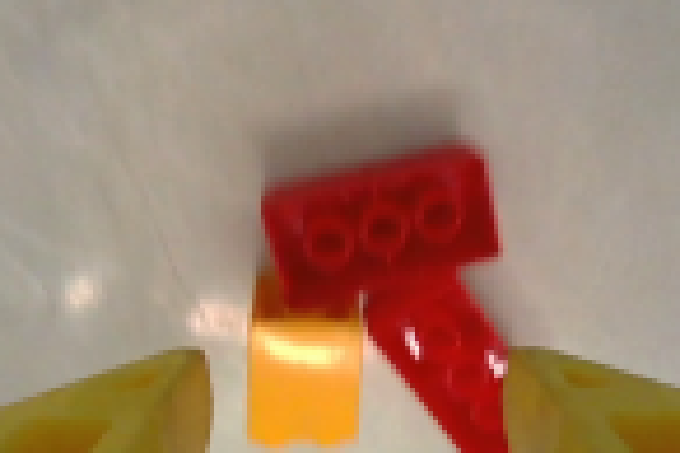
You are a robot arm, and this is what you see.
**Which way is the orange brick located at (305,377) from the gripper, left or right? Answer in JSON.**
{"answer": "left"}

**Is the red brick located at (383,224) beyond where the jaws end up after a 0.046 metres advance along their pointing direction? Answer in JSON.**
{"answer": true}

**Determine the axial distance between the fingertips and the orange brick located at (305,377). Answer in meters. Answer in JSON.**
{"answer_m": 0.057}

